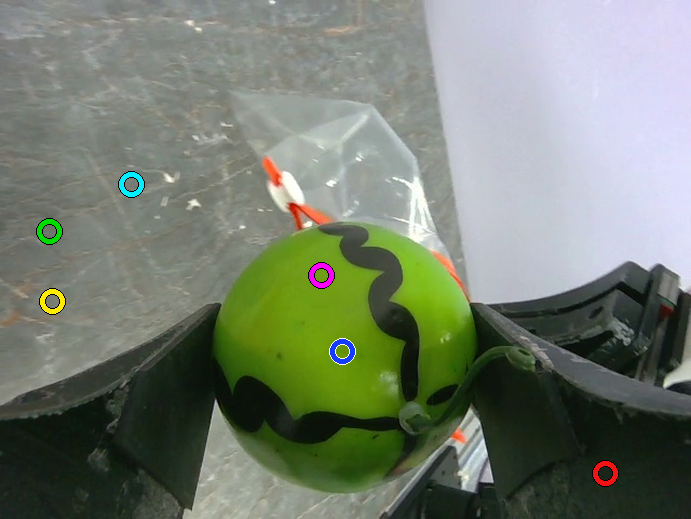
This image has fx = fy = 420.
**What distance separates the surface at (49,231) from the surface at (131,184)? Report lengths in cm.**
Roughly 5.8 cm

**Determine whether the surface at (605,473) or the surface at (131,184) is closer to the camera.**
The surface at (605,473)

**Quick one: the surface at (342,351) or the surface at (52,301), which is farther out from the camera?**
The surface at (52,301)

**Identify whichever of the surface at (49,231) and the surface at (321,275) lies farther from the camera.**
The surface at (49,231)

